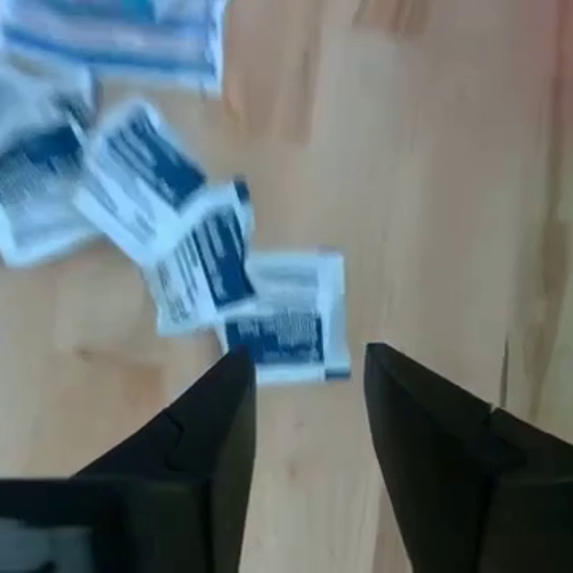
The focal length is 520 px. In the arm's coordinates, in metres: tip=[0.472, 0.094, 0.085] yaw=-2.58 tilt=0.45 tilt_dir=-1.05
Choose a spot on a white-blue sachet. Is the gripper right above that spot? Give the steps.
White-blue sachet: pixel (284, 323)
Where the gripper would land: (296, 357)
Offset right in the picture ≈ -0.005 m
Offset up in the picture ≈ 0.013 m
Picture right, in the arm's axes = (cos(yaw), sin(yaw)) = (cos(-2.58), sin(-2.58)) = (-0.846, -0.533)
Picture up, in the arm's axes = (-sin(yaw), cos(yaw)) = (0.533, -0.846)
Move = offset right * picture right + offset up * picture up = -0.005 * (-0.846, -0.533) + 0.013 * (0.533, -0.846) = (0.011, -0.008) m
New position = tip + move = (0.472, 0.094) + (0.011, -0.008) = (0.483, 0.086) m
Distance to move = sqrt(0.011^2 + (-0.008)^2) = 0.014 m
Lined up (within 0.02 m)? 0.014 < 0.02, so yes
